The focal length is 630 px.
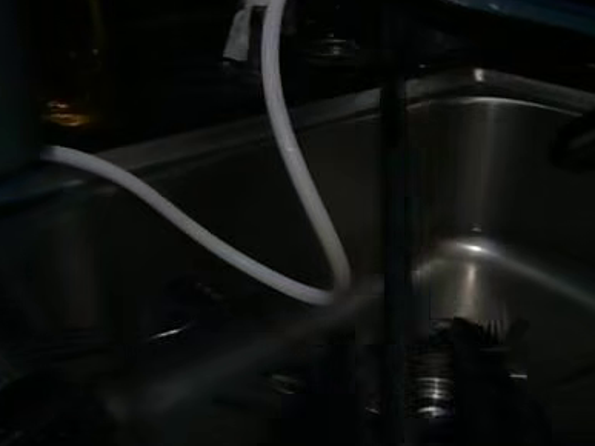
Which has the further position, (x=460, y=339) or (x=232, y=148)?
(x=232, y=148)

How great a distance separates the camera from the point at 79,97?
44.7 cm

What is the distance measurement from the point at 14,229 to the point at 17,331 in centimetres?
15.3

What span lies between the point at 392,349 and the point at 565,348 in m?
0.501

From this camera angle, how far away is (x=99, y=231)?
0.423 metres

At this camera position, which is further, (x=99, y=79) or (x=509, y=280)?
(x=509, y=280)

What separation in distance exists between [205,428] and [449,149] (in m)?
0.337

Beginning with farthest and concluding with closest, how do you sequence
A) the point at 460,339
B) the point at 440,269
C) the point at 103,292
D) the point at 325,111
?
the point at 440,269 → the point at 325,111 → the point at 103,292 → the point at 460,339

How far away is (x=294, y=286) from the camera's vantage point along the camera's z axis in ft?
1.407

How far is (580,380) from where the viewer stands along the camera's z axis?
0.496 m

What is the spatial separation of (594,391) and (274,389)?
0.847 ft

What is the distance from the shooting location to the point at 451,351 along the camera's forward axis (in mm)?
88

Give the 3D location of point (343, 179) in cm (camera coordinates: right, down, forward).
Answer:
(4.1, -3.8, 54.0)

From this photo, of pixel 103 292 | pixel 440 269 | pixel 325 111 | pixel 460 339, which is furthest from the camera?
pixel 440 269

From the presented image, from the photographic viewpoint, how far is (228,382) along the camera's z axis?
1.674ft

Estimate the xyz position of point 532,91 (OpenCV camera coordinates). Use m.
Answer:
(0.234, -0.131, 0.600)

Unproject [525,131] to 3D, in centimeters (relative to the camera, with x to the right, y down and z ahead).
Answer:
(22.2, -8.9, 59.0)

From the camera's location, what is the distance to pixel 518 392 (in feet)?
0.280

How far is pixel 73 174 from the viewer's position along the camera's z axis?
42.3 centimetres

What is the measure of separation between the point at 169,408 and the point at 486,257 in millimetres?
339

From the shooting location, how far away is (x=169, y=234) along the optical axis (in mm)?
457

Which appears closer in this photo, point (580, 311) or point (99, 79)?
point (99, 79)

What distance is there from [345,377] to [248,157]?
15.96 inches
